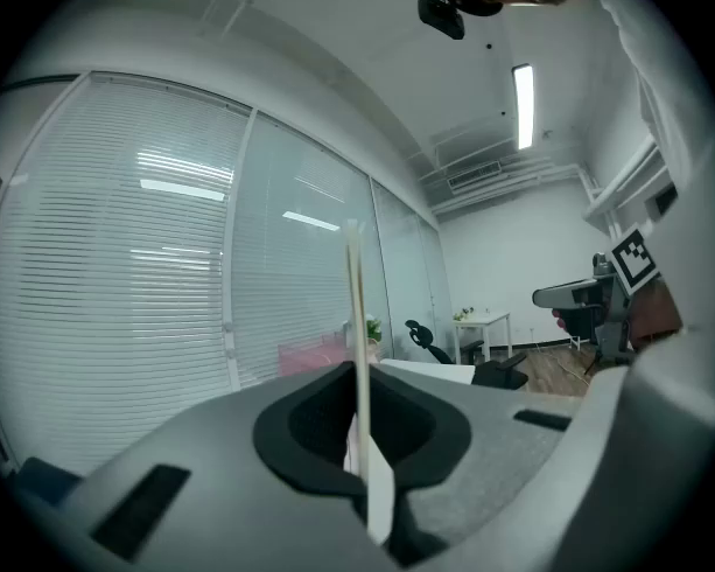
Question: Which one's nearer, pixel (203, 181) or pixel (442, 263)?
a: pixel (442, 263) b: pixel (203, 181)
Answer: b

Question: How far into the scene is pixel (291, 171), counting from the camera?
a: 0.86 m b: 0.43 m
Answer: a

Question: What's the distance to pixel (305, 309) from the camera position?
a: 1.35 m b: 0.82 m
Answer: b

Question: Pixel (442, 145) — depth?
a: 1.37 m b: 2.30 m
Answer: b

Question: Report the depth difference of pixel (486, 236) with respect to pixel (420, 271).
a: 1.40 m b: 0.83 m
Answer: b

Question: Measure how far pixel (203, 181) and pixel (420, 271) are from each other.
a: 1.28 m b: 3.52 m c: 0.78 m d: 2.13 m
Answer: d

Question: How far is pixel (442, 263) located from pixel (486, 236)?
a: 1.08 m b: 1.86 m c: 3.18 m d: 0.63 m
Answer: a

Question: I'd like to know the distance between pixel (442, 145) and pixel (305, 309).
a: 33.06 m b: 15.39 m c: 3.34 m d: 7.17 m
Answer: c

